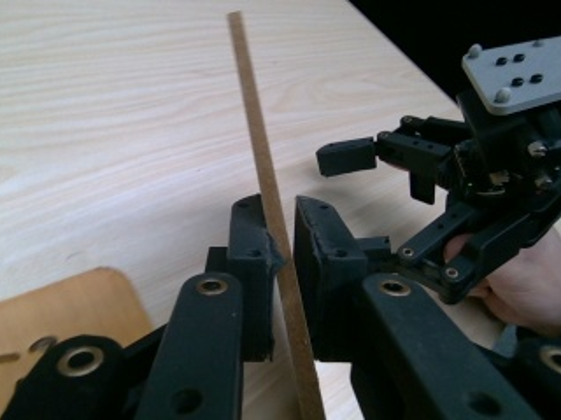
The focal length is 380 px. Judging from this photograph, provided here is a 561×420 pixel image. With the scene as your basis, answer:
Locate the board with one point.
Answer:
[253,112]

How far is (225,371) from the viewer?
0.173 feet

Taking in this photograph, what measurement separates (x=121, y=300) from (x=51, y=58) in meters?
0.186

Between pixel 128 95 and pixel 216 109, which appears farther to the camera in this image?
pixel 216 109

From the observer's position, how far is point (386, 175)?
349 millimetres

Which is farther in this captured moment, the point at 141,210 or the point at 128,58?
the point at 128,58

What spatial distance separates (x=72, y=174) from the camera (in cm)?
20.6

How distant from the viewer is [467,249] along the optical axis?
0.197m

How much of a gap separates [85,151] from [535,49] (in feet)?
0.811

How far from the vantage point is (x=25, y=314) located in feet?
0.485

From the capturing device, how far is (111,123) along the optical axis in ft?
0.786

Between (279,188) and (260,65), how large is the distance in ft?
0.486

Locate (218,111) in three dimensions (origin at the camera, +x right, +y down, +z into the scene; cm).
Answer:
(-4.9, -7.8, 29.5)

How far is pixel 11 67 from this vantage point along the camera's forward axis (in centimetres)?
22.8

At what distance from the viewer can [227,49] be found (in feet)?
1.148

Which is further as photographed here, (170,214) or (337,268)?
(170,214)

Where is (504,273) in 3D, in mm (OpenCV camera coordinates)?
(132, 38, 237)

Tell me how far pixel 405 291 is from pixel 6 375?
14.7 cm
